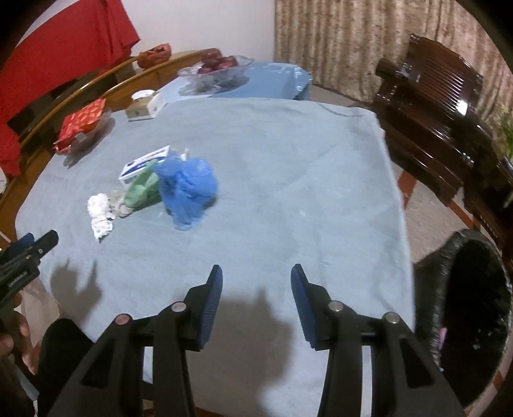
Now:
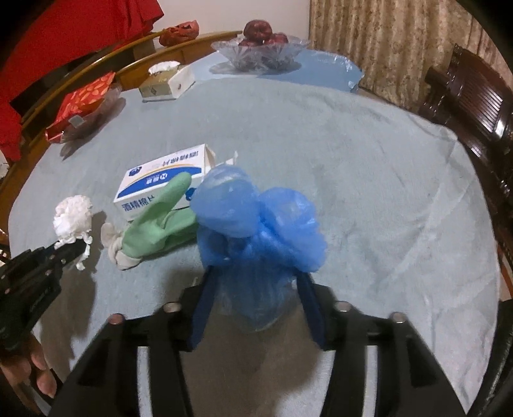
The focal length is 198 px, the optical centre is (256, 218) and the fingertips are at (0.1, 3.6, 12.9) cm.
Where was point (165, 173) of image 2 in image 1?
[147, 161]
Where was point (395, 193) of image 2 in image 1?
[288, 157]
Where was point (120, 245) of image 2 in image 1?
[122, 202]
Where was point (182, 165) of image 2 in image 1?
[156, 157]
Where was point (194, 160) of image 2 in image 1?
[163, 153]
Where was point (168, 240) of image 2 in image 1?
[148, 194]
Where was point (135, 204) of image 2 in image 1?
[131, 179]
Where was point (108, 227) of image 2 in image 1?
[115, 192]
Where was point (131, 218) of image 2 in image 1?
[128, 186]
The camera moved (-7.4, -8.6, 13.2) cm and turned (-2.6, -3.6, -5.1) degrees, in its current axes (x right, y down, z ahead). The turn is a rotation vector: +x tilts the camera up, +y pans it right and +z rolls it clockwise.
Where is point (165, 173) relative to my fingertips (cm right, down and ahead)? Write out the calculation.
Same point in image 1: (147, 161)
Lens distortion: too large to triangulate
Depth by eye: about 17.0 cm
Right of the camera: about -8.7 cm
Down from the camera: about -4.3 cm
Offset = (right, down, depth) - fingertips = (-8.7, -4.3, 17.0) - (0.1, 3.6, 12.9) = (-8.8, -7.9, 4.1) cm
Would closing now pinch that exact spot? no
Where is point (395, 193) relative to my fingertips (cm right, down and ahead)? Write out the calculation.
Same point in image 1: (288, 157)
Lens distortion: too large to triangulate
Depth by eye: about 18.0 cm
Right of the camera: about 15.6 cm
Down from the camera: about -2.9 cm
Offset = (right, down, depth) - fingertips = (15.6, -2.9, 18.0) - (0.1, 3.6, 12.9) = (15.5, -6.5, 5.1) cm
Would closing now pinch that exact spot? no
